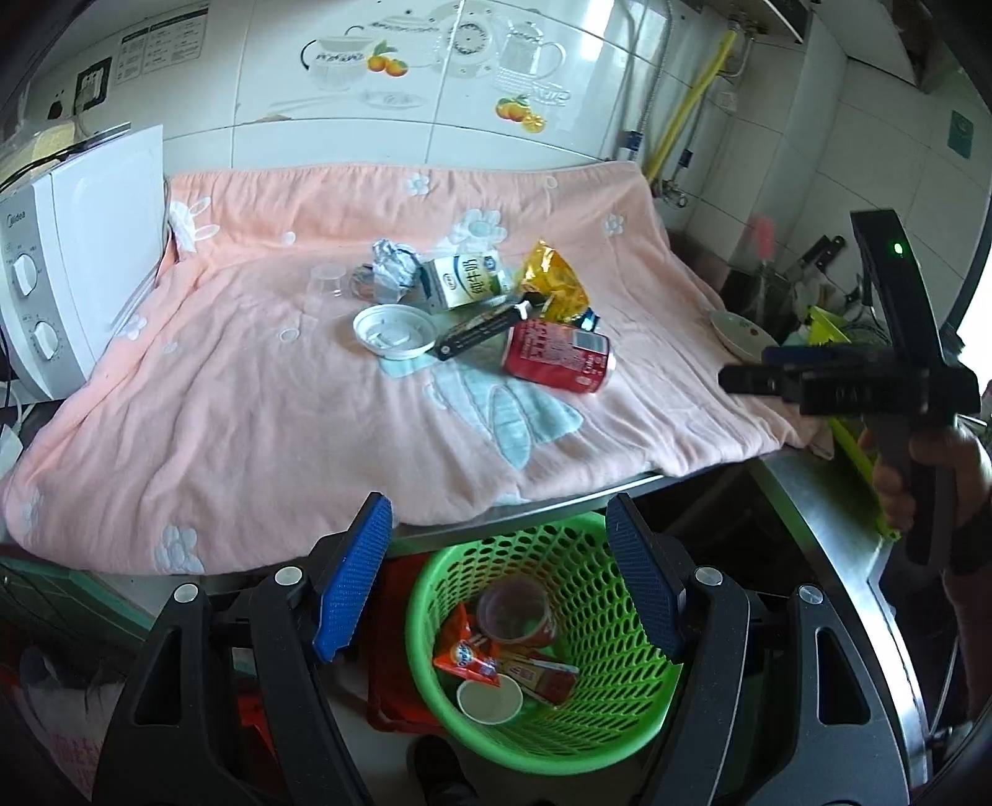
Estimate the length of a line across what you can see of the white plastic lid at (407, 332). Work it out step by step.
Physical span ≈ 9.3 cm
Endpoints: (354, 332), (437, 332)
Span in the image = 437 - 354 = 83 px
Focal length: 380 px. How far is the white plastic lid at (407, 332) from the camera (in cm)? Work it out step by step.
Distance = focal length × physical span / span in the image = 380 × 9.3 / 83 = 42.6 cm
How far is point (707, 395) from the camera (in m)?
0.482
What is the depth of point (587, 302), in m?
0.403
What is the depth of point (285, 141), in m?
0.415
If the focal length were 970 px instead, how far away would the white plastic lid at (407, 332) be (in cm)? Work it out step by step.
Distance = focal length × physical span / span in the image = 970 × 9.3 / 83 = 108.7 cm
